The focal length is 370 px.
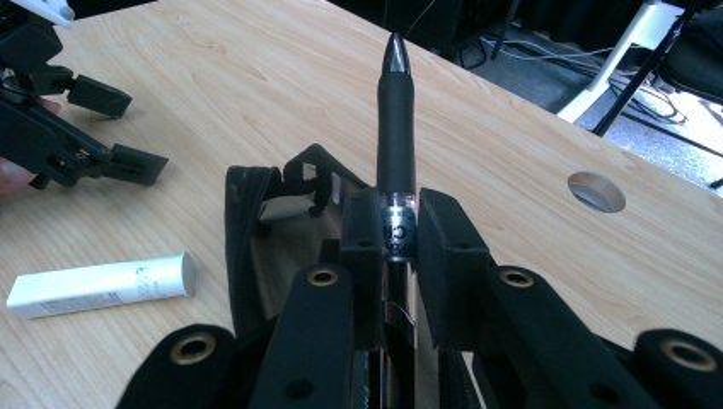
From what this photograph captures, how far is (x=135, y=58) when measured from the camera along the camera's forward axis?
0.39 m

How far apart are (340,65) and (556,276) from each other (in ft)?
1.01

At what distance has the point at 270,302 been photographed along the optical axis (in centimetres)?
22.8

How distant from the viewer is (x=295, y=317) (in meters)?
0.06

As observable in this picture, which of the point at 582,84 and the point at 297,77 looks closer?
the point at 297,77

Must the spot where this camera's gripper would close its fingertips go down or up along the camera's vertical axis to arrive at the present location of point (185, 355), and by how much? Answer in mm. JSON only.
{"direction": "down", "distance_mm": 17}

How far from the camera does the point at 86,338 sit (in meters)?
0.20

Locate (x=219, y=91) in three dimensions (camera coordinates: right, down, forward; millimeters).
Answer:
(-141, -112, 368)

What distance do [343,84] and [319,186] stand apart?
0.18 metres

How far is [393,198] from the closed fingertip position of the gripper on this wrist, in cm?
0.8

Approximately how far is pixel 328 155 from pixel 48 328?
0.18 meters

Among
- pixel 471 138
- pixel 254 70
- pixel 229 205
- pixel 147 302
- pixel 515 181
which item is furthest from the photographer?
pixel 254 70

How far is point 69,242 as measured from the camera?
0.24 meters

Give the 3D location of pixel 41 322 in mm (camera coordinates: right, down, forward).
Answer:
(-180, 67, 208)

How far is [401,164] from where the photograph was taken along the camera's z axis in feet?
0.39

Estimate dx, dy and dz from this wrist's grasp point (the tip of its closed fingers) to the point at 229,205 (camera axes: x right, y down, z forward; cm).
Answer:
(-7.9, -0.6, 8.6)

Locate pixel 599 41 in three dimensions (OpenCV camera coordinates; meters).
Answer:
(1.165, -0.792, 1.796)

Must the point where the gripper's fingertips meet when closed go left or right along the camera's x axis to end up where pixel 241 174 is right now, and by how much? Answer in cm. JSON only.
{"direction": "left", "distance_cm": 7.7}

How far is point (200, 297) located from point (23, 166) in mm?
125

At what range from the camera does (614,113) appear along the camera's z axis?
1104mm

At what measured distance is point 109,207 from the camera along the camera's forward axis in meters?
0.26

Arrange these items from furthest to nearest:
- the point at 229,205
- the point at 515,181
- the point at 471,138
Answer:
1. the point at 471,138
2. the point at 515,181
3. the point at 229,205

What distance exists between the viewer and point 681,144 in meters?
1.45

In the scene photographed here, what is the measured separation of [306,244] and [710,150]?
1828mm

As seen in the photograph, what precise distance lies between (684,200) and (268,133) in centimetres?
38.0

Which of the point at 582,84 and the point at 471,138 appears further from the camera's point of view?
the point at 582,84

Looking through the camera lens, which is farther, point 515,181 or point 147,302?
point 515,181
